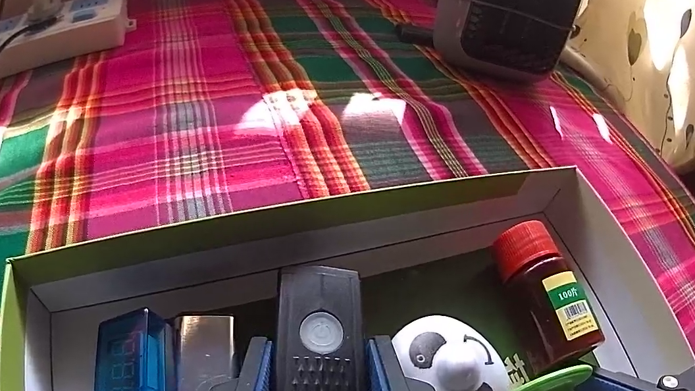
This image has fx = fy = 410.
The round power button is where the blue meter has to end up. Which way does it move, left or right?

right

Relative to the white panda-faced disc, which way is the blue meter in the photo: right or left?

left

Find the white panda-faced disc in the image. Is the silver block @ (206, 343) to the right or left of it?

left

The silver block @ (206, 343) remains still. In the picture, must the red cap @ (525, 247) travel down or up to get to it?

down

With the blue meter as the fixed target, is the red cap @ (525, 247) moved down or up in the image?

down

